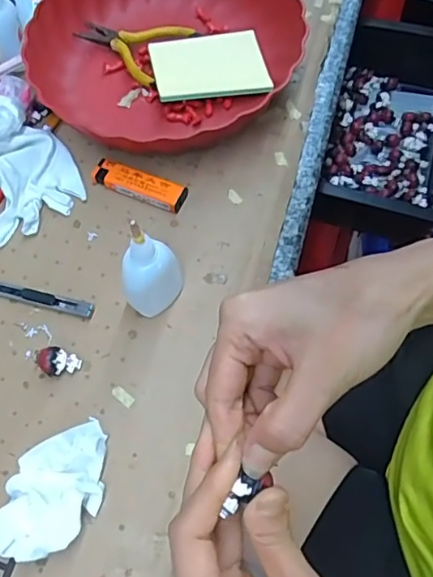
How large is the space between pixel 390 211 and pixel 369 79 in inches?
11.42

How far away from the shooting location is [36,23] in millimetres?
496

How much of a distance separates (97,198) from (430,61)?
596mm

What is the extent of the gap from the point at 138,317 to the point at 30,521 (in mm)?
155

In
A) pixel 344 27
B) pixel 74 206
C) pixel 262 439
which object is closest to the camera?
pixel 262 439

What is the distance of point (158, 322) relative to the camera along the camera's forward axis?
405 millimetres

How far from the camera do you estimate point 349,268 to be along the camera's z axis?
0.823 ft

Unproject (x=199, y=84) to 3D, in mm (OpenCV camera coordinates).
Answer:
(-15, -179, 476)

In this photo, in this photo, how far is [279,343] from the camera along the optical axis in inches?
9.70

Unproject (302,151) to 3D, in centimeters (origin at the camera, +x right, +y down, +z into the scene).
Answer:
(7.4, -12.1, 48.6)

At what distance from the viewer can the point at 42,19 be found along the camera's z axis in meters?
0.504

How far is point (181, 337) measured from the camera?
40.2 cm

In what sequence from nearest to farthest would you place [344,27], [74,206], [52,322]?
[52,322]
[74,206]
[344,27]

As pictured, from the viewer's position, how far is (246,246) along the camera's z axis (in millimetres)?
432

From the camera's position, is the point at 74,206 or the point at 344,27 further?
the point at 344,27

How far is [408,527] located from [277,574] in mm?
219

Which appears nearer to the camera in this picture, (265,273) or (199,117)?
(265,273)

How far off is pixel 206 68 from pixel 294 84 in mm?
84

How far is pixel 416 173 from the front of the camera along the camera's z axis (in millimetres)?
762

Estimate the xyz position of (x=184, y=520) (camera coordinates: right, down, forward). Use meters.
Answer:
(-0.014, 0.098, 0.232)

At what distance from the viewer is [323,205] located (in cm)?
68.0

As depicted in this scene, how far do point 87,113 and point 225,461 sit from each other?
36.2 centimetres

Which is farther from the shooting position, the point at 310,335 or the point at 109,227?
the point at 109,227
